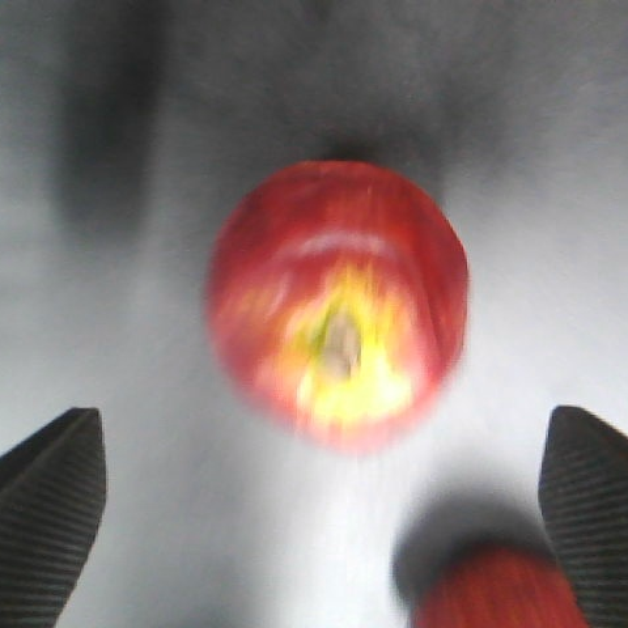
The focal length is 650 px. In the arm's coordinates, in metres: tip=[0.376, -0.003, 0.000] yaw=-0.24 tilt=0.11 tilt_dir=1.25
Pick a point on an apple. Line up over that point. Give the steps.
Apple: at (339, 280)
Spot straight below the gripper: (320, 406)
Error right in the picture: about 0.004 m
Error up in the picture: about 0.028 m
Picture right, in the arm's axes = (cos(yaw), sin(yaw)) = (cos(-0.24), sin(-0.24)) = (0.971, -0.238)
Picture up, in the arm's axes = (-sin(yaw), cos(yaw)) = (0.238, 0.971)
Move = error right * picture right + error up * picture up = 0.004 * (0.971, -0.238) + 0.028 * (0.238, 0.971) = (0.011, 0.026) m
Goal = tip + move = (0.376, -0.003) + (0.011, 0.026) = (0.387, 0.023) m
Distance to move = sqrt(0.011^2 + 0.026^2) = 0.028 m
Lined up before the move (within 0.02 m)? 0.028 >= 0.02, so no
